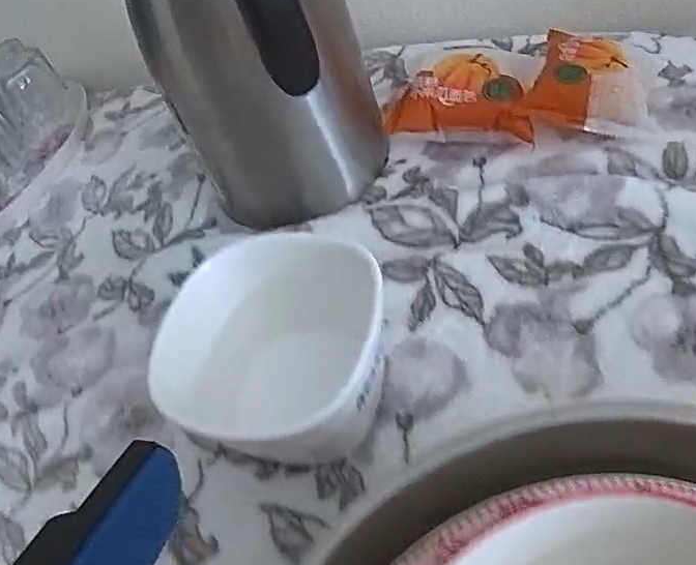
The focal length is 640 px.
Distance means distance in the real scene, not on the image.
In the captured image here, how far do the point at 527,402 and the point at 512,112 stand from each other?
18.8 centimetres

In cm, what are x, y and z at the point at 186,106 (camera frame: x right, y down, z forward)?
(-9.7, -10.2, 35.7)

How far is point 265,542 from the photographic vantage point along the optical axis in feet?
0.932

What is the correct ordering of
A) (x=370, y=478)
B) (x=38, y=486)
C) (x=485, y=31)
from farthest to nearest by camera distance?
(x=485, y=31)
(x=38, y=486)
(x=370, y=478)

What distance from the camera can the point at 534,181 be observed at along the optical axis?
0.354 m

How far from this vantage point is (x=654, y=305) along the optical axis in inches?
11.68

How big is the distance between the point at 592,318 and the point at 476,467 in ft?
0.409

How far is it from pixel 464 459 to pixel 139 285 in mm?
281

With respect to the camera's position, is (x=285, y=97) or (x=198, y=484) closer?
(x=198, y=484)

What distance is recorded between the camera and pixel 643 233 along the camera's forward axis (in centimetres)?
32.4

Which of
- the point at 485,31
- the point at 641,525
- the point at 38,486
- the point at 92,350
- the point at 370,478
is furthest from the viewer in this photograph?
the point at 485,31

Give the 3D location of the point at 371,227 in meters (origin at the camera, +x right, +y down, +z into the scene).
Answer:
(0.014, -0.033, 0.378)

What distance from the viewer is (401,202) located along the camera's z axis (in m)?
0.388

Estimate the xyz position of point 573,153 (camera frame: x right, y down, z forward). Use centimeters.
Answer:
(14.0, -8.1, 37.5)

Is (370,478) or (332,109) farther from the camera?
(332,109)

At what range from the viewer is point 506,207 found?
35.4 cm

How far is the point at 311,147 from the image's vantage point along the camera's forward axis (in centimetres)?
37.9

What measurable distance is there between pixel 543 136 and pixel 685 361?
183 mm

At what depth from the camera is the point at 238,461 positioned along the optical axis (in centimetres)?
31.6

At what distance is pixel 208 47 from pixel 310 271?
0.134 meters

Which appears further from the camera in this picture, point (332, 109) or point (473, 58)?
point (473, 58)

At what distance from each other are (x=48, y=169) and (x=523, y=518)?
0.534 metres

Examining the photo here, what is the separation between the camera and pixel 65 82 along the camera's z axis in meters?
0.647
